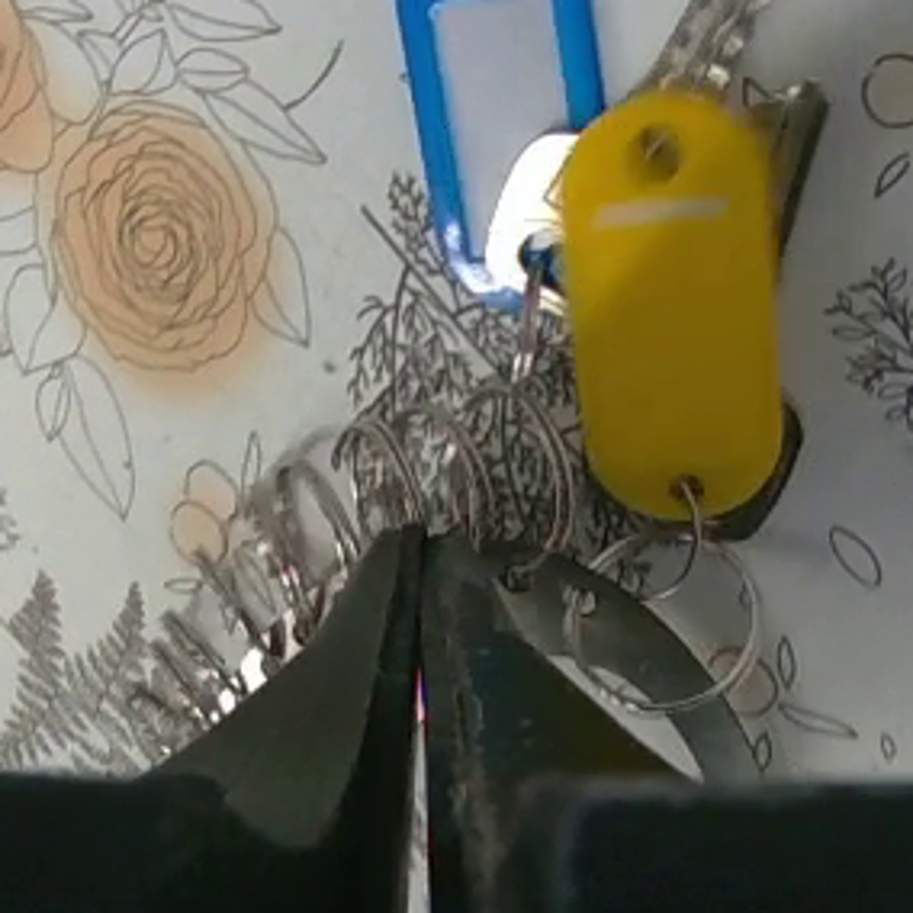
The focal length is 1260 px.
How long is it, the yellow tag located at (667, 178)? [inches] Reply in plain English. Answer: The physical length of the yellow tag located at (667, 178) comes to roughly 1.9 inches.
1.3 inches: is the yellow tag located at (667, 178) wider than that? (yes/no) Answer: No
Give me the range from the camera to the yellow tag located at (667, 178). [inches] Reply in plain English. Answer: The z-distance from the camera to the yellow tag located at (667, 178) is 5.2 inches.
